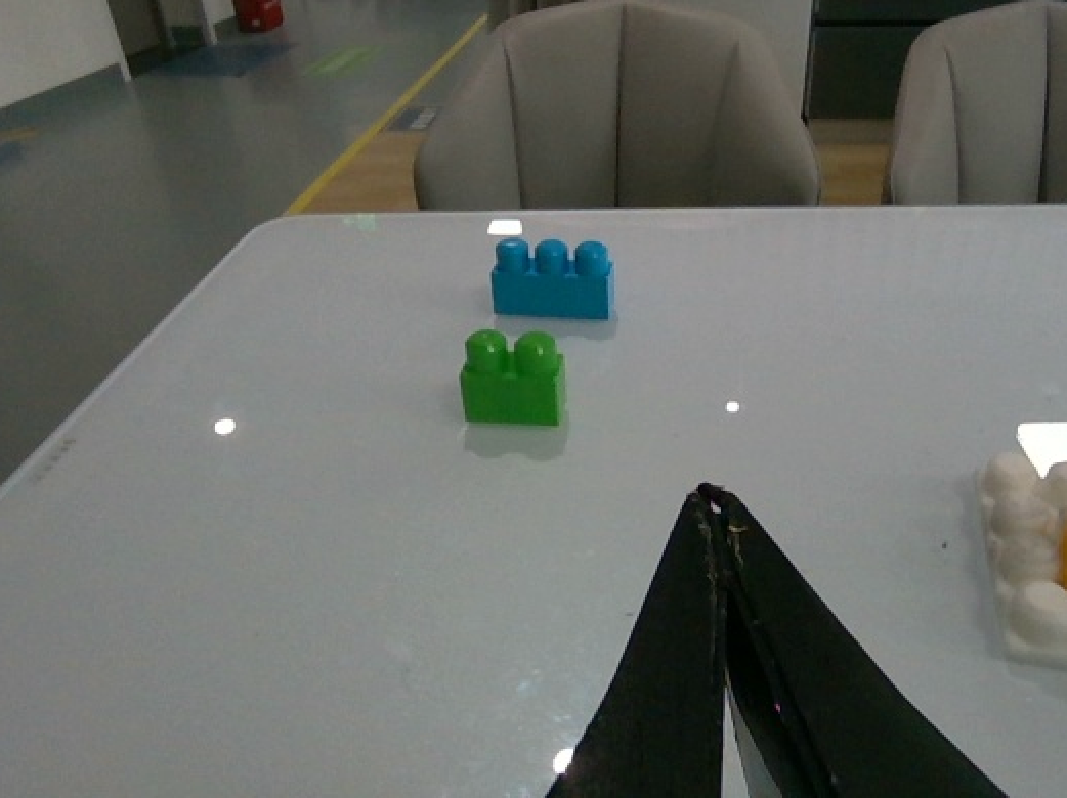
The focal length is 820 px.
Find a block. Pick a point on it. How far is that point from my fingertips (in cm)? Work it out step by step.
Where the fingertips would meet: at (688, 492), depth ≈ 10.2 cm
Block: at (549, 285), depth ≈ 65.3 cm
Ahead = object depth − fingertip depth = 65.3 − 10.2 = 55.1 cm
Right of the fingertips ≈ -6.2 cm
Down from the fingertips ≈ -4.9 cm
Straight-line distance = √(ahead² + right² + down²) = √(55.1² + (-6.2)² + (-4.9)²) = 55.7 cm
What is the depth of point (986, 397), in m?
0.570
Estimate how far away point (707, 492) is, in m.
0.099
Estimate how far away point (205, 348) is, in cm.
64.7
